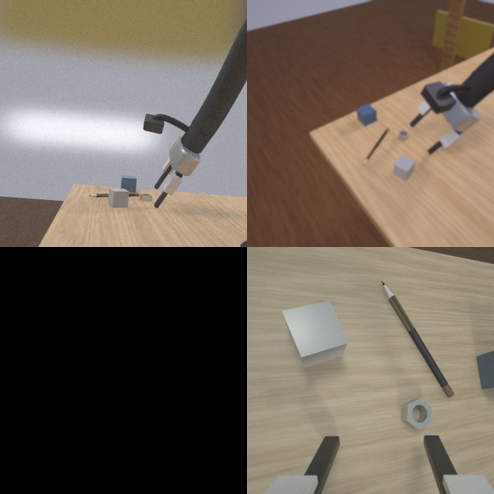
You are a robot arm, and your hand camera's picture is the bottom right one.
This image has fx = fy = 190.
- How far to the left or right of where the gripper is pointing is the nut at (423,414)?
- Right: 4.1 centimetres
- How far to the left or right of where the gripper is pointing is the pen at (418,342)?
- Right: 3.8 centimetres
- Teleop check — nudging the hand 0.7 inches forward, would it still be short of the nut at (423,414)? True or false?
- True
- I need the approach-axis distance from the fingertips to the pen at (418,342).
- About 6.5 centimetres
